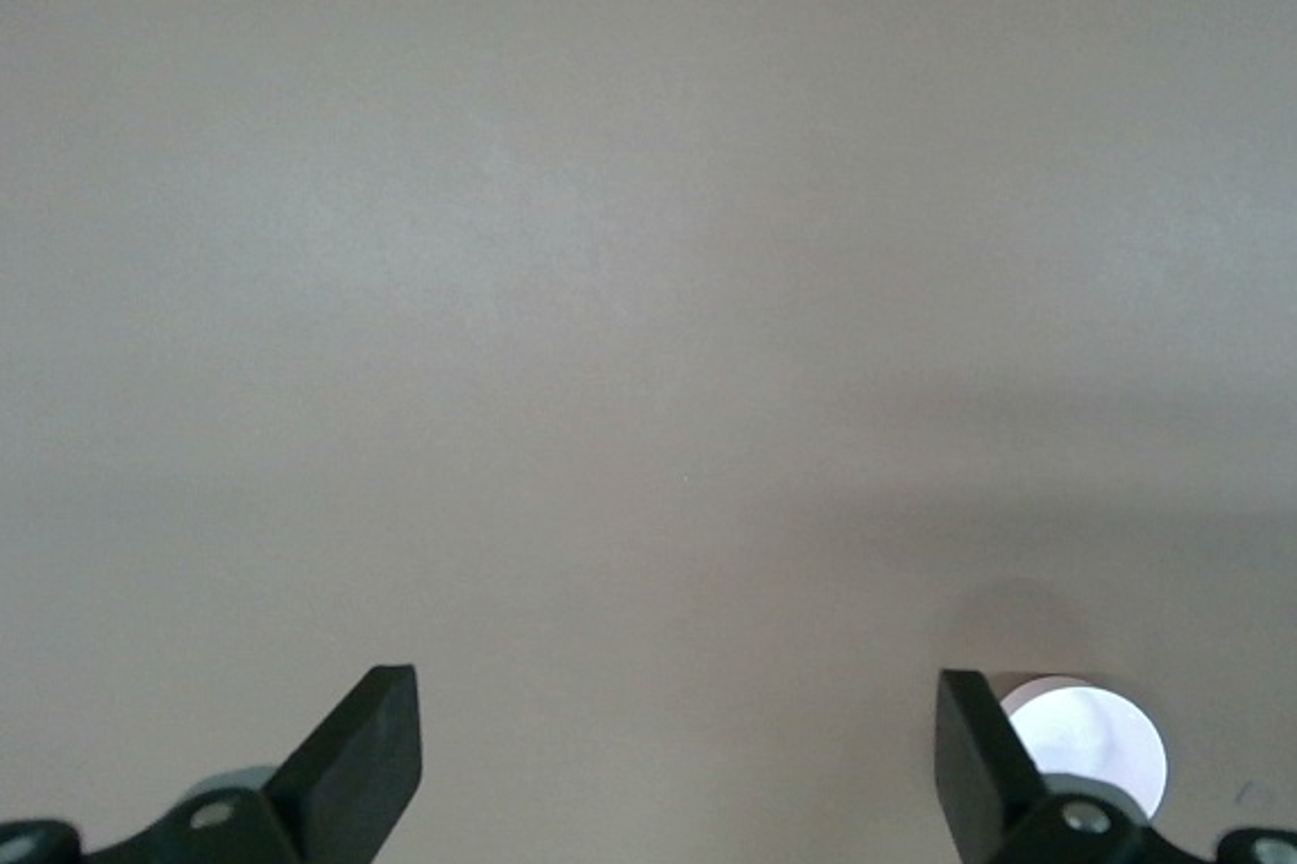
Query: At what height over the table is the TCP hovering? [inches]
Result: The tips are 17.3 inches up.
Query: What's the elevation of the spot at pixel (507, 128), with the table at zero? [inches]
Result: Its height is 0.0 inches.
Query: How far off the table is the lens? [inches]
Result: The camera is at 23.5 inches.
